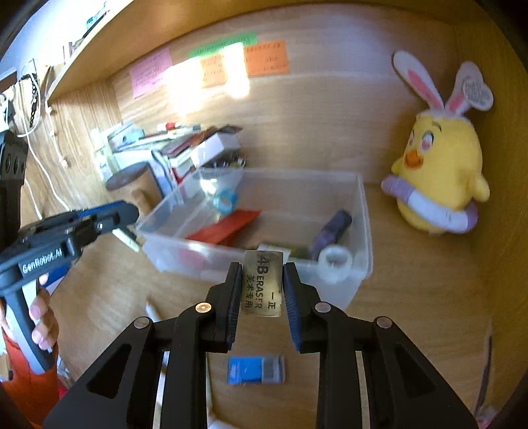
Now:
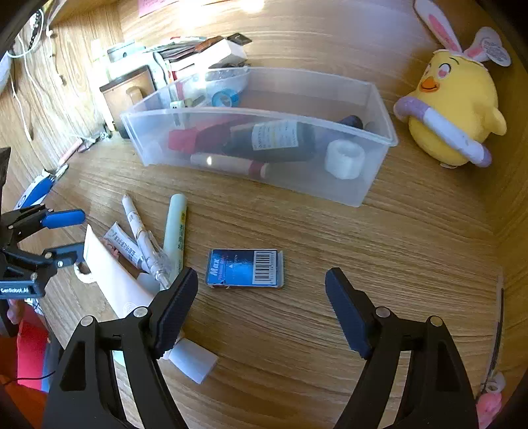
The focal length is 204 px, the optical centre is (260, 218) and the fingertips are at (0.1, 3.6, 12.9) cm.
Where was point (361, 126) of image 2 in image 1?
[350, 222]
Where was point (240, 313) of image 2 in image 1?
[254, 401]
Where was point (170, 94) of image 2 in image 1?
[175, 197]
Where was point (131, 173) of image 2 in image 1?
[147, 276]
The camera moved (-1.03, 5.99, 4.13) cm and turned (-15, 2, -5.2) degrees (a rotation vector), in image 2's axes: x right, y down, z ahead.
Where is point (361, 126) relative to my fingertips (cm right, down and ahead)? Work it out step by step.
Match in image 1: (350, 222)
Lens distortion: too large to triangulate
Estimated depth ≈ 20.8 cm
Right of the camera ≈ 12.3 cm
Down from the camera ≈ -11.2 cm
From the fingertips = (right, down, depth) - fingertips = (12.3, -11.2, 20.8) - (0.1, 3.6, 12.9) = (12.2, -14.8, 7.9) cm
Between the fingers? no
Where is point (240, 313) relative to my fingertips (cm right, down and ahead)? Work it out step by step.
Match in image 1: (254, 401)
Lens distortion: too large to triangulate
Estimated depth ≈ 12.0 cm
Right of the camera ≈ -1.3 cm
Down from the camera ≈ 6.1 cm
From the fingertips = (right, down, depth) - fingertips = (-1.3, 6.1, 12.0) - (0.1, 3.6, 12.9) = (-1.4, 2.5, -0.9) cm
Between the fingers? no
